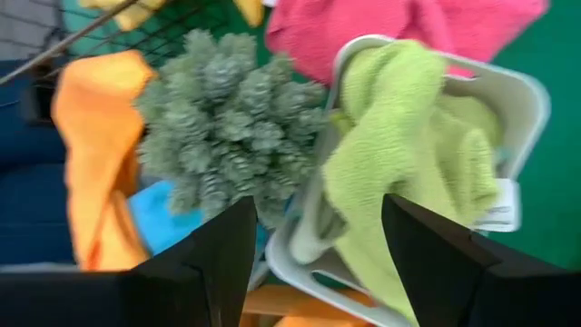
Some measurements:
is the point at (402, 74) nearer to camera compared to the point at (275, 276)
Return a boolean. Answer: True
Quick one: depth of the point at (404, 244)? Answer: 3.5 in
Work out how far the point at (162, 33) is from the camera's viewpoint. Answer: 13.5 in
Depth comparison between the point at (222, 83) and the point at (391, 18): which is farther? Answer: The point at (391, 18)
Tell me the distance from the viewpoint to the point at (250, 123). Answer: 7.2 in
